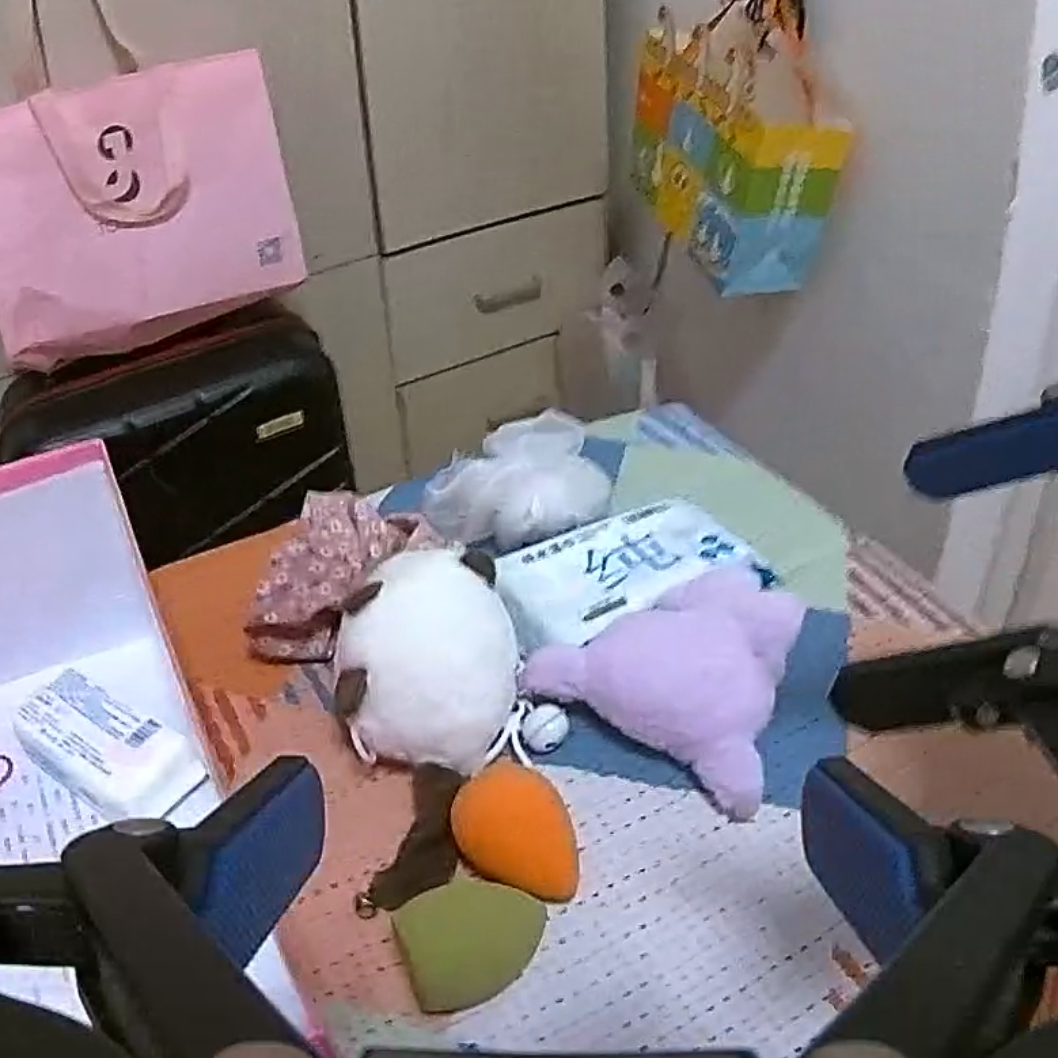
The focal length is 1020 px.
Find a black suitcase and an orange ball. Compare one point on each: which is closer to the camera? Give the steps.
Black suitcase: pixel (219, 425), depth ≈ 95.1 cm
Orange ball: pixel (514, 837), depth ≈ 33.8 cm
Depths: 33.8 < 95.1
Closer to the camera: orange ball
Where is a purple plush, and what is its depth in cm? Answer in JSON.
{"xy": [687, 677], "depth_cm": 38.8}
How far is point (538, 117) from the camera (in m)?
1.239
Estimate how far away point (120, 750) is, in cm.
37.1
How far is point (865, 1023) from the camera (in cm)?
6.5
